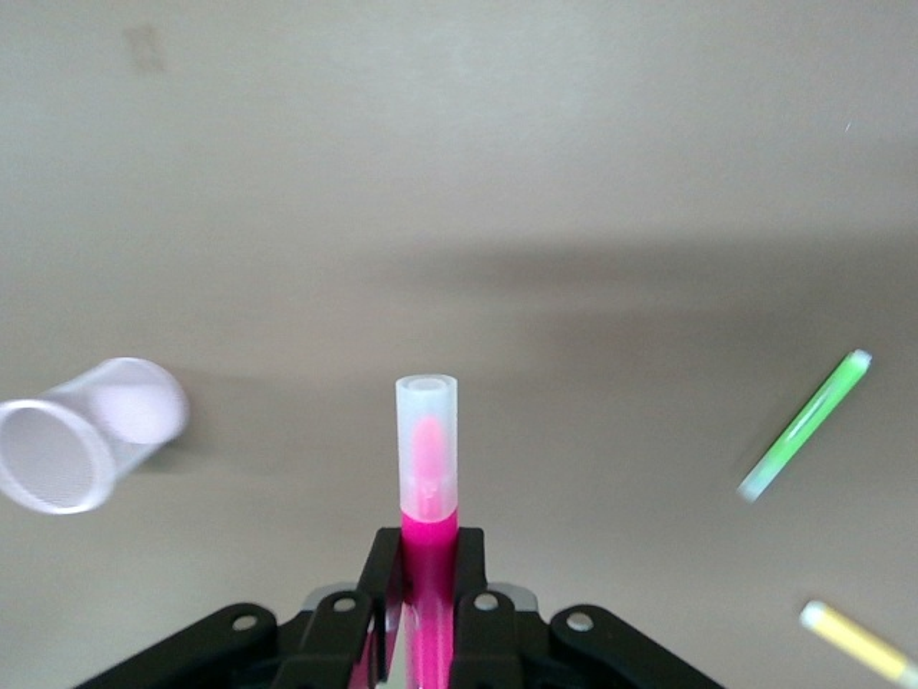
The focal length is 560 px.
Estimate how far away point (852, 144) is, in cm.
34.9
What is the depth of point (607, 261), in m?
0.392
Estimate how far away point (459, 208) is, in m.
0.390
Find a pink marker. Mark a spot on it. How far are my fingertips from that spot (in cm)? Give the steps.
Where the fingertips would meet: pixel (428, 561), depth ≈ 16.4 cm
Pink marker: pixel (425, 398), depth ≈ 14.0 cm
Forward = object depth - fingertip depth = 14.0 - 16.4 = -2.4 cm
Right of the fingertips ≈ 0.1 cm
Down from the fingertips ≈ -5.0 cm
Total distance = sqrt(forward^2 + right^2 + down^2) = sqrt((-2.4)^2 + 0.1^2 + (-5.0)^2) = 5.5 cm
